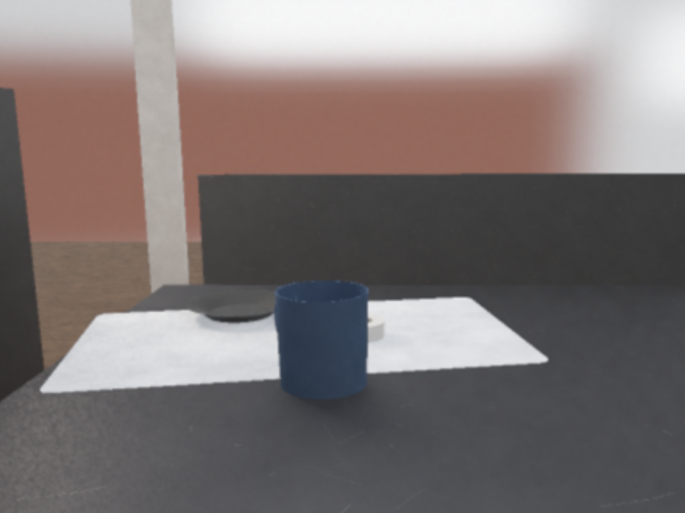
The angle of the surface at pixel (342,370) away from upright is 2 degrees.
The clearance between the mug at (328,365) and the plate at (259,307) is 5.3 in.
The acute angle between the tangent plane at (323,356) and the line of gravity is 1 degree.
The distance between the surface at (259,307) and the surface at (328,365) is 13.0 in.
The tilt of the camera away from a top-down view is 79 degrees.
